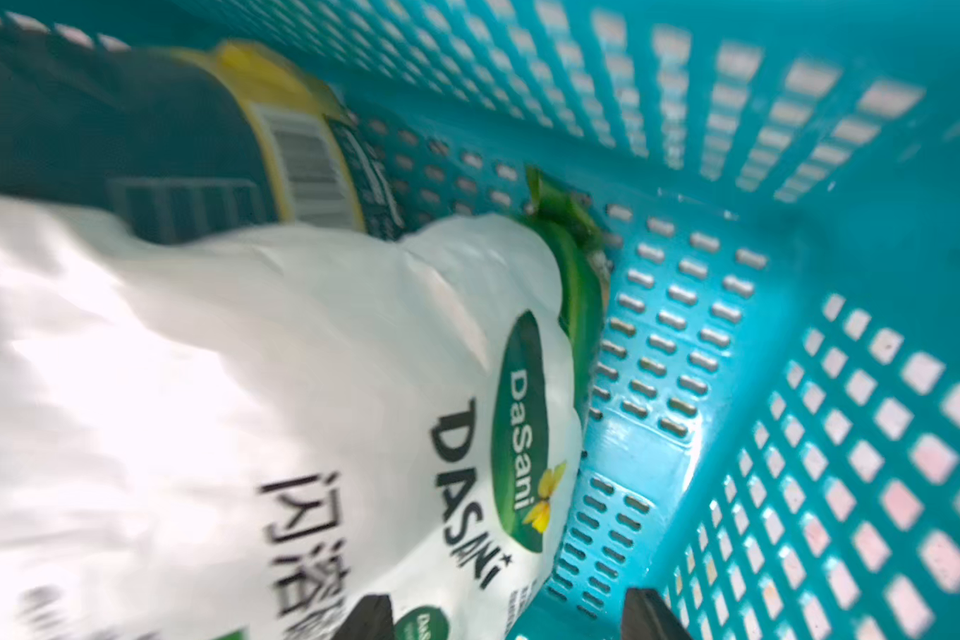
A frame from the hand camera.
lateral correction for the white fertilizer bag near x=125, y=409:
left by 6.1 centimeters
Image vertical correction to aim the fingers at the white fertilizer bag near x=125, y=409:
up
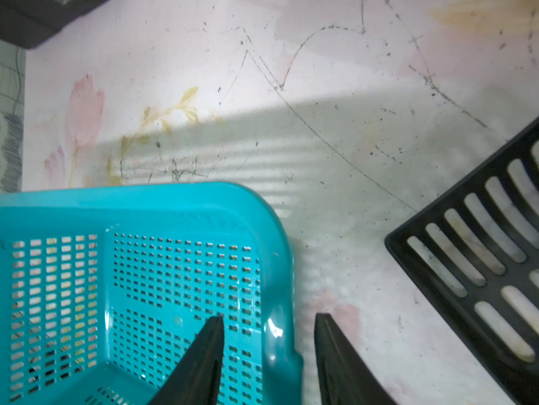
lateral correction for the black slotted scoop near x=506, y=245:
right by 13.6 centimeters
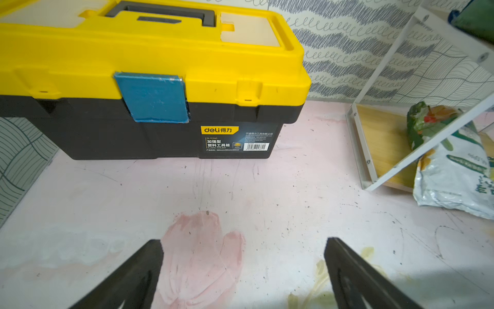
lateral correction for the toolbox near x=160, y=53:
left by 8.2 centimeters
